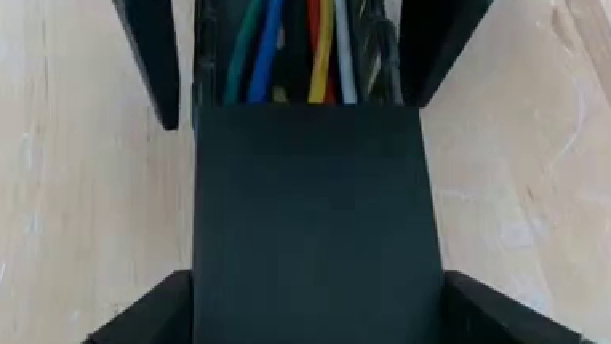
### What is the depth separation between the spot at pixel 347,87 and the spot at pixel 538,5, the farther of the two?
7cm

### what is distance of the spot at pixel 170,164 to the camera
16cm

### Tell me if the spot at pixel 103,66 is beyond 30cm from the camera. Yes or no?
No

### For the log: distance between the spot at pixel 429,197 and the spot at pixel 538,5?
13cm

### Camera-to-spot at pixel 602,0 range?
21cm

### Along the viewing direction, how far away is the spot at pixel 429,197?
11cm

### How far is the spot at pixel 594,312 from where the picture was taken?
15cm

